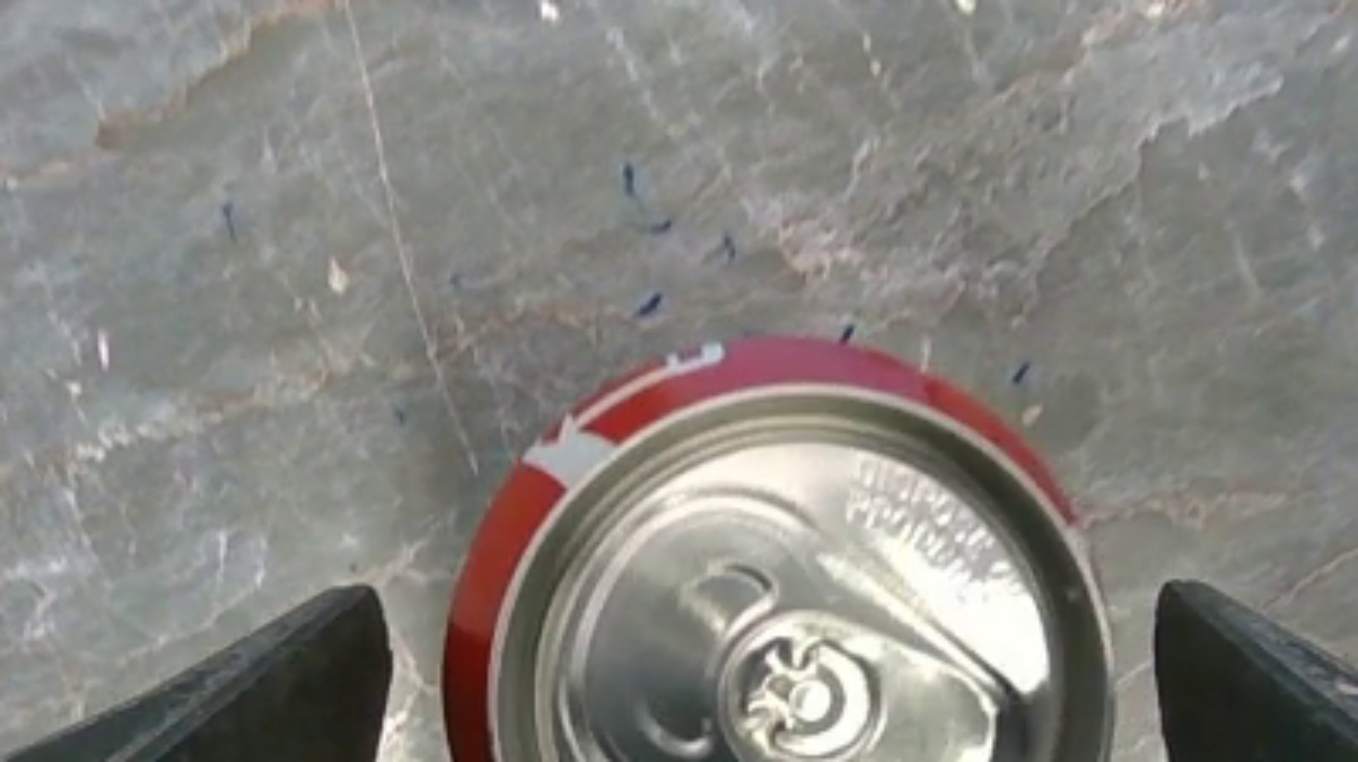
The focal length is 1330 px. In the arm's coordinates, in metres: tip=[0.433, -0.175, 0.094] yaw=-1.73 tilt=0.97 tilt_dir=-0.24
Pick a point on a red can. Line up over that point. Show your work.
Red can: pixel (777, 658)
Spot straight below the gripper: (764, 614)
Offset right in the picture ≈ -0.003 m
Offset up in the picture ≈ -0.002 m
Picture right, in the arm's axes = (cos(yaw), sin(yaw)) = (cos(-1.73), sin(-1.73)) = (-0.159, -0.987)
Picture up, in the arm's axes = (-sin(yaw), cos(yaw)) = (0.987, -0.159)
Move = offset right × picture right + offset up × picture up = -0.003 × (-0.159, -0.987) + (-0.002) × (0.987, -0.159) = (-0.001, 0.003) m
Goal = tip + move = (0.433, -0.175) + (-0.001, 0.003) = (0.432, -0.172) m
Distance to move = √((-0.001)² + 0.003²) = 0.003 m
Lined up before the move (within 0.02 m)? 0.003 < 0.02, so yes
